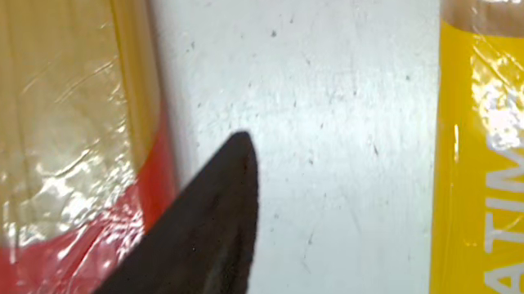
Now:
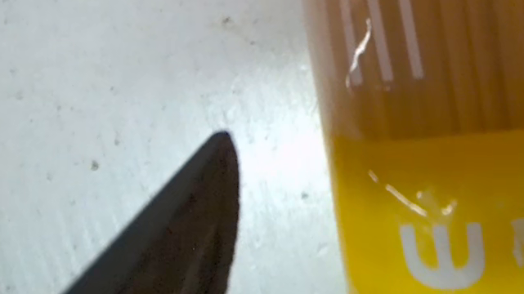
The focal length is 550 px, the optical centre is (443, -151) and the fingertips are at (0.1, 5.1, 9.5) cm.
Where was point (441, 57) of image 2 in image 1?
out of view
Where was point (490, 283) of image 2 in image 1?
out of view
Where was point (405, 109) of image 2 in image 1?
[499, 18]
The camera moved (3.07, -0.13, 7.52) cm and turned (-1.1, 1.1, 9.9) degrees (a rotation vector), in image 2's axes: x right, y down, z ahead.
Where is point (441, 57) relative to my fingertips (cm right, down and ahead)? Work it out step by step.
Same point in image 1: out of view, so can't triangulate
Estimated depth ≈ 9.8 cm
Right of the camera ≈ 0.0 cm
Down from the camera ≈ 3.5 cm
Offset = (right, down, depth) − fingertips = (0.0, 3.5, 9.8) − (0.1, 5.1, 9.5) = (-0.1, -1.6, 0.3) cm
Would closing now pinch that exact spot? maybe
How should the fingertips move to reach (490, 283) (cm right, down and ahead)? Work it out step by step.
Same point in image 1: out of view, so can't triangulate
Estimated depth ≈ 10.1 cm
Right of the camera ≈ 0.9 cm
Down from the camera ≈ 7.5 cm
Offset = (right, down, depth) − fingertips = (0.9, 7.5, 10.1) − (0.1, 5.1, 9.5) = (0.8, 2.4, 0.6) cm
Would closing now pinch that exact spot? no
